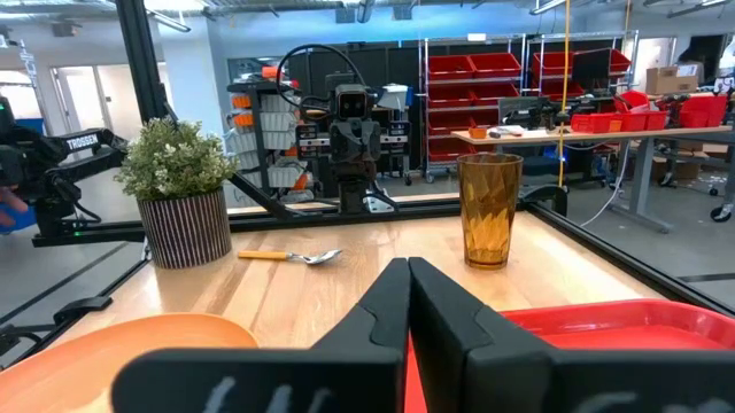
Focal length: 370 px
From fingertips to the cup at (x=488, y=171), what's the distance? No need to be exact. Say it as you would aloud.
Forty-two centimetres.
